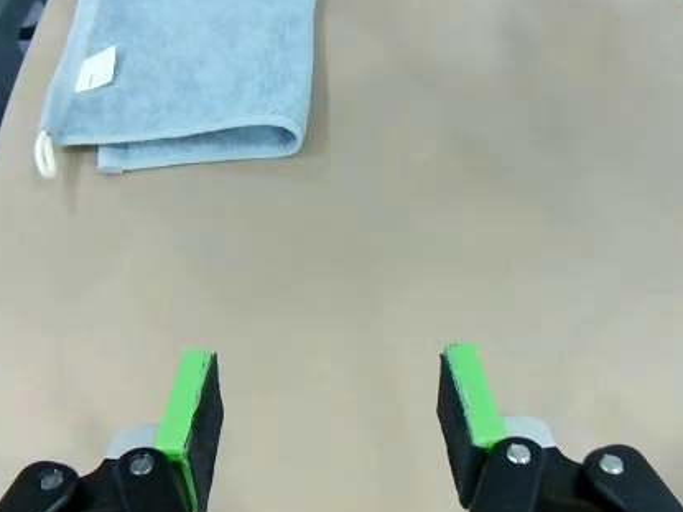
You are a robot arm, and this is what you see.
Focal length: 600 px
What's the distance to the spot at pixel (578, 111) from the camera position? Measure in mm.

410

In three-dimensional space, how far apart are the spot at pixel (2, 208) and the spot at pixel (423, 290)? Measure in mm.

281

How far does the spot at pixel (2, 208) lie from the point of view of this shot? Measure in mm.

357

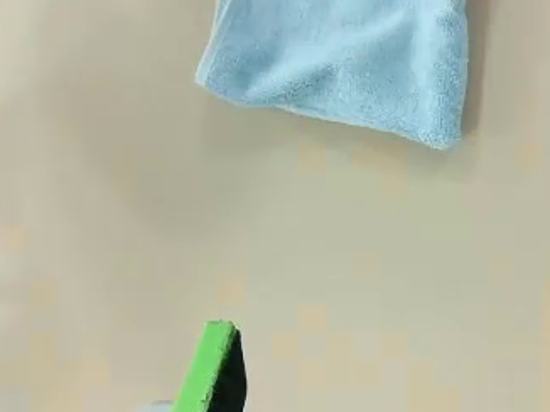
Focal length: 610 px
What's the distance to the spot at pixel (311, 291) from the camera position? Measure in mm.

405

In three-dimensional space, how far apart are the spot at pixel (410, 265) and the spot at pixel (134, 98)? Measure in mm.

248

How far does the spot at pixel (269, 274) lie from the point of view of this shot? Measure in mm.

419

